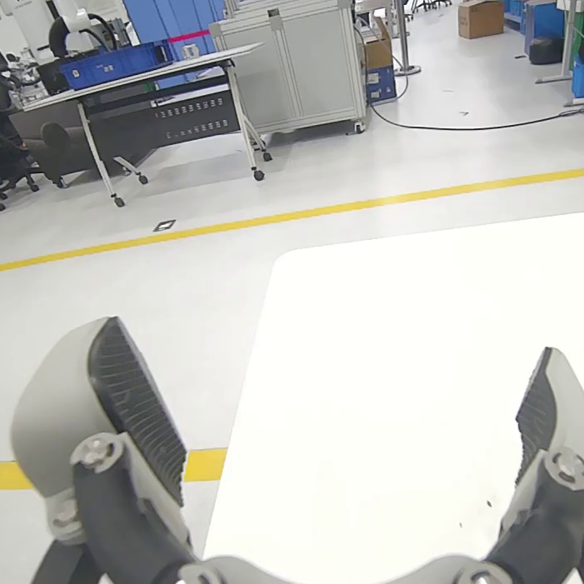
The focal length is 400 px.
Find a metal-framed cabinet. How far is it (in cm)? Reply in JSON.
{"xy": [298, 60], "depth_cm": 279.3}
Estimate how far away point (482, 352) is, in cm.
36.9
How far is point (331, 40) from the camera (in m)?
2.712
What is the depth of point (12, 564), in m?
1.059
